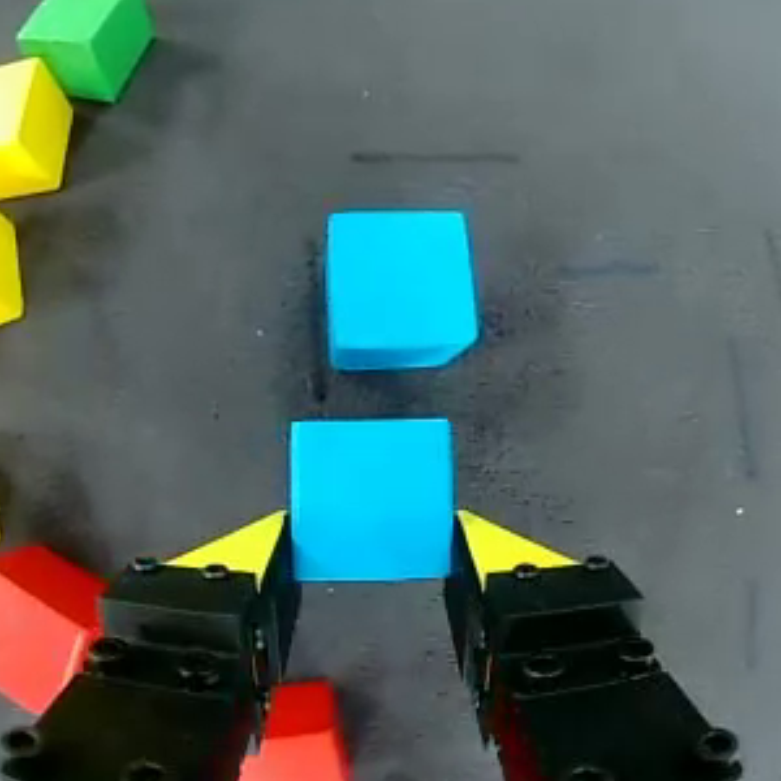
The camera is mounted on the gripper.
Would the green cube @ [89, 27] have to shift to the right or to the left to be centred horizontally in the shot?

Right

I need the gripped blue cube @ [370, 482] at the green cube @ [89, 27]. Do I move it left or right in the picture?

Left

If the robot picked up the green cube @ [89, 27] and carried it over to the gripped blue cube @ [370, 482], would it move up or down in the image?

Down

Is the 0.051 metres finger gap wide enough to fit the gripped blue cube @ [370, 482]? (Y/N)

Y

